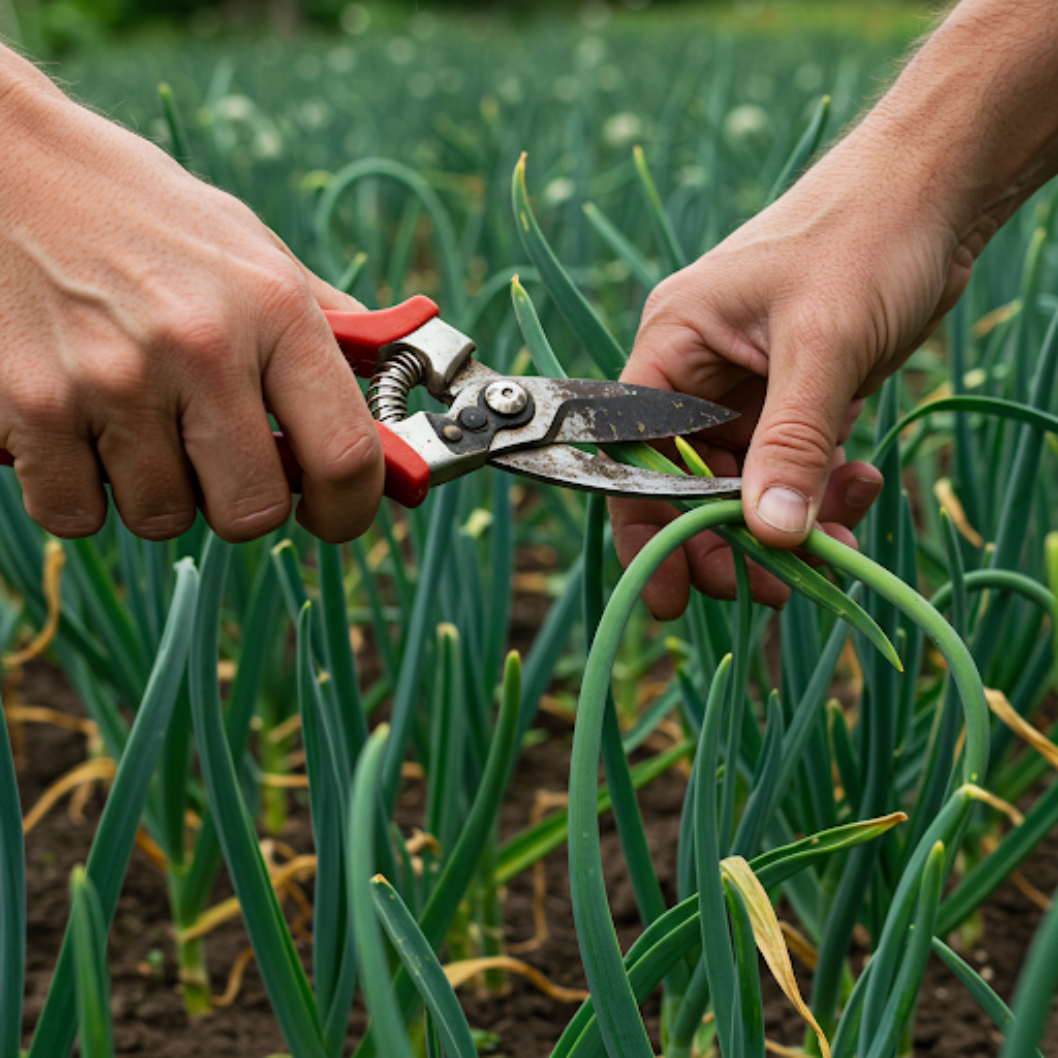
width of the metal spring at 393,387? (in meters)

0.011 m

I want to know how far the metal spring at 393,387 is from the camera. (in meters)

0.482 m

